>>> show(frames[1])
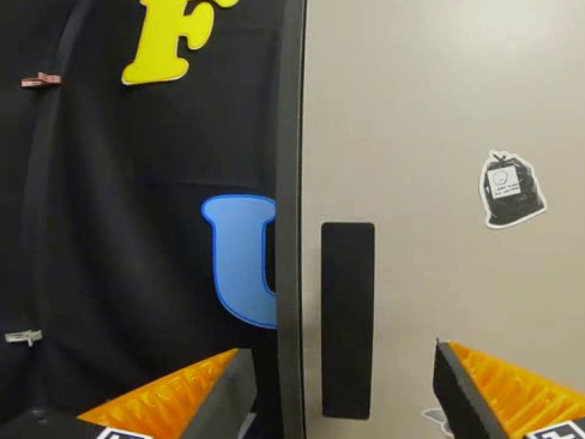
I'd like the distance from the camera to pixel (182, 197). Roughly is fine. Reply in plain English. The distance between the camera and pixel (182, 197) comes out to 716mm.
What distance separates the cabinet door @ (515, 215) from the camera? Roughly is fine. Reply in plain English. In camera coordinates, the cabinet door @ (515, 215) has a depth of 210mm.
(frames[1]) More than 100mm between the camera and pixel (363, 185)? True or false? true
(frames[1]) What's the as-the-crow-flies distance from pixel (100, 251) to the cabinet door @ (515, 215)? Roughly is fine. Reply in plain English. The cabinet door @ (515, 215) lies at a distance from pixel (100, 251) of about 781mm.
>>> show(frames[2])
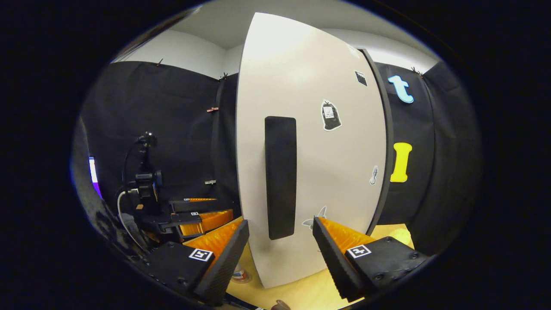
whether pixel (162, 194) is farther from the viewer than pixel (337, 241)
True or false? true
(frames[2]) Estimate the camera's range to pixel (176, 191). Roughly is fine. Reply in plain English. The range from the camera to pixel (176, 191) is 850mm.
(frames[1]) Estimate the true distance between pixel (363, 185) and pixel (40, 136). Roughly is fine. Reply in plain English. Going straight from pixel (363, 185) to pixel (40, 136) covers 862mm.
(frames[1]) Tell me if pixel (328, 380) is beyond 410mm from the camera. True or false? false
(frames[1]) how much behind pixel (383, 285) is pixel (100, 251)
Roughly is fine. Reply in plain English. Along the optical axis, pixel (100, 251) is offset behind pixel (383, 285) by 518mm.
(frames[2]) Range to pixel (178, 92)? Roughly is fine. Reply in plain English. The camera sees pixel (178, 92) at a depth of 772mm.
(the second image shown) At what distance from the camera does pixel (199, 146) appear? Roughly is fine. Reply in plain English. The camera sees pixel (199, 146) at a depth of 967mm.
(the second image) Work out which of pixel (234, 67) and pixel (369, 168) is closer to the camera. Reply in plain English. Comparing pixel (234, 67) and pixel (369, 168), the smaller distance from the camera belongs to pixel (369, 168).
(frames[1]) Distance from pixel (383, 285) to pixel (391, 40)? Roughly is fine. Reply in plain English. The actual distance between pixel (391, 40) and pixel (383, 285) is close to 188mm.
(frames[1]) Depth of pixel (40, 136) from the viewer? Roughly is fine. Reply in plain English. The depth of pixel (40, 136) is 763mm.
